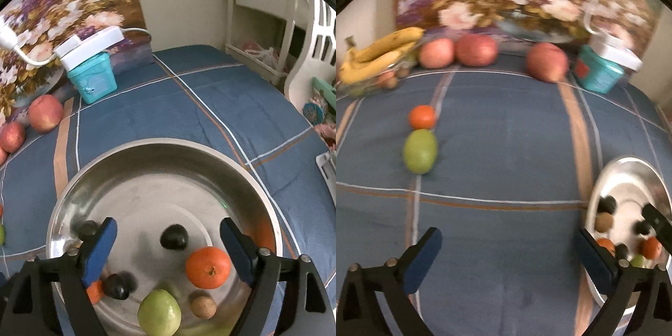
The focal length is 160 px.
The camera sees the small tangerine at column 422, row 116 at a depth of 174 millimetres.
From the camera's viewpoint, the farther of the teal box at column 599, row 69 and the blue plaid bed cover at column 503, row 155 is the teal box.
From the camera's viewpoint, the closer of point column 588, row 105 and point column 380, row 135 is point column 380, row 135.
The teal box at column 599, row 69 and the blue plaid bed cover at column 503, row 155 sit about 255 millimetres from each other.
Point column 553, row 67 has a depth from the camera of 223 millimetres.
